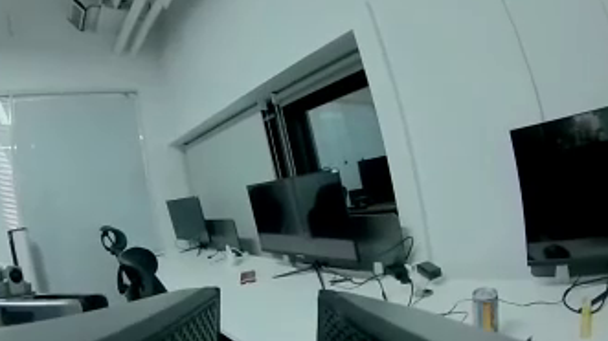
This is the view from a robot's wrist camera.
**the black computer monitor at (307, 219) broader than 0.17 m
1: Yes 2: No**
1: Yes

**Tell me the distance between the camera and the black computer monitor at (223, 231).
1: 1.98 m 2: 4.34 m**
1: 1.98 m

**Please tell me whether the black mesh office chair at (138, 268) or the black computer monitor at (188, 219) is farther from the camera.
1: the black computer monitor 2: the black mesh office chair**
1: the black computer monitor

